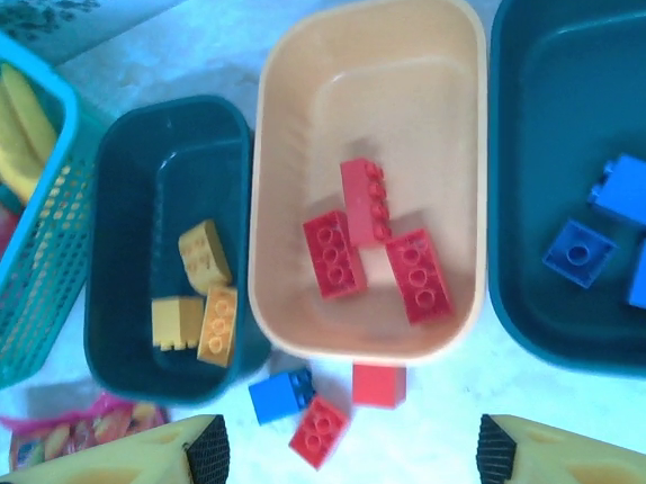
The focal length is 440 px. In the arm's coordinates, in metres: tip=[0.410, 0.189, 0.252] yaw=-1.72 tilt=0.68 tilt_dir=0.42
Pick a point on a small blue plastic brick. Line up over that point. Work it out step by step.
Small blue plastic brick: pixel (580, 252)
Where the gripper would land: (487, 352)
Gap right in the image: about 0.061 m
Gap up in the image: about 0.066 m
Image right, in the arm's axes = (cos(yaw), sin(yaw)) = (cos(-1.72), sin(-1.72)) = (-0.149, -0.989)
Image up, in the arm's axes = (-sin(yaw), cos(yaw)) = (0.989, -0.149)
Move = gap right * image right + gap up * image up = 0.061 * (-0.149, -0.989) + 0.066 * (0.989, -0.149) = (0.056, -0.070) m
New position = tip + move = (0.410, 0.189) + (0.056, -0.070) = (0.466, 0.119) m
Distance to move = sqrt(0.056^2 + (-0.070)^2) = 0.090 m
Lined up already (within 0.02 m)? 0.090 >= 0.02, so no
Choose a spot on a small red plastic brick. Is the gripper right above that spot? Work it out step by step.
Small red plastic brick: pixel (334, 258)
Where the gripper would land: (487, 352)
Gap right in the image: about -0.111 m
Gap up in the image: about 0.071 m
Image right, in the arm's axes = (cos(yaw), sin(yaw)) = (cos(-1.72), sin(-1.72)) = (-0.149, -0.989)
Image up, in the arm's axes = (-sin(yaw), cos(yaw)) = (0.989, -0.149)
Move = gap right * image right + gap up * image up = -0.111 * (-0.149, -0.989) + 0.071 * (0.989, -0.149) = (0.087, 0.099) m
New position = tip + move = (0.410, 0.189) + (0.087, 0.099) = (0.497, 0.288) m
Distance to move = sqrt(0.087^2 + 0.099^2) = 0.132 m
Lined up (within 0.02 m)? 0.132 >= 0.02, so no
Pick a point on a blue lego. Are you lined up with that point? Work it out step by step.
Blue lego: pixel (639, 191)
Where the gripper would land: (487, 352)
Gap right in the image: about 0.093 m
Gap up in the image: about 0.098 m
Image right, in the arm's axes = (cos(yaw), sin(yaw)) = (cos(-1.72), sin(-1.72)) = (-0.149, -0.989)
Image up, in the arm's axes = (-sin(yaw), cos(yaw)) = (0.989, -0.149)
Move = gap right * image right + gap up * image up = 0.093 * (-0.149, -0.989) + 0.098 * (0.989, -0.149) = (0.083, -0.107) m
New position = tip + move = (0.410, 0.189) + (0.083, -0.107) = (0.493, 0.082) m
Distance to move = sqrt(0.083^2 + (-0.107)^2) = 0.135 m
Lined up (within 0.02 m)? 0.135 >= 0.02, so no
